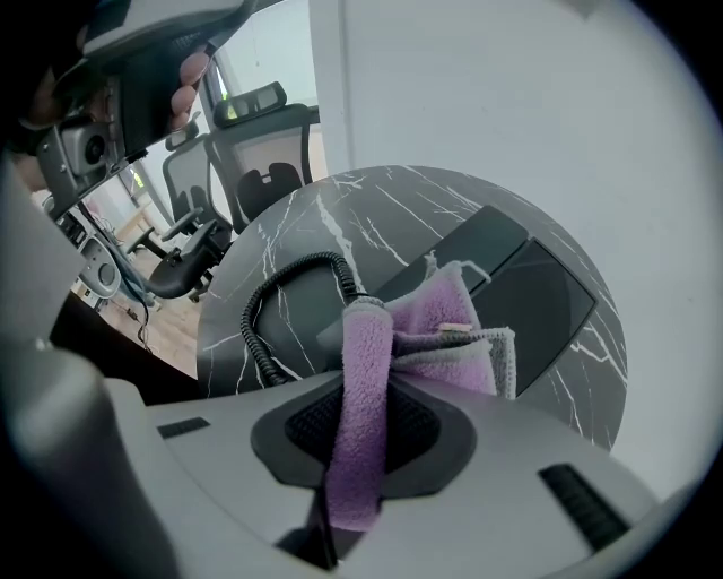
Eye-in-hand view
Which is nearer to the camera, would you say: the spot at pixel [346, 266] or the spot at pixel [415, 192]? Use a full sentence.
Comparing how far the spot at pixel [346, 266] and the spot at pixel [415, 192] are from the camera, the nearer is the spot at pixel [346, 266].
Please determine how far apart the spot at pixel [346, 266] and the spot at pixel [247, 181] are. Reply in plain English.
Straight-line distance, the spot at pixel [346, 266] to the spot at pixel [247, 181]: 0.85 metres.
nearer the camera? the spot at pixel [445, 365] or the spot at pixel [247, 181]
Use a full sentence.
Of the spot at pixel [445, 365] and the spot at pixel [247, 181], the shallower in depth is the spot at pixel [445, 365].
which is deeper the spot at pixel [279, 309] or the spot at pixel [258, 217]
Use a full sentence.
When the spot at pixel [279, 309] and the spot at pixel [258, 217] are compared by camera distance, the farther is the spot at pixel [258, 217].
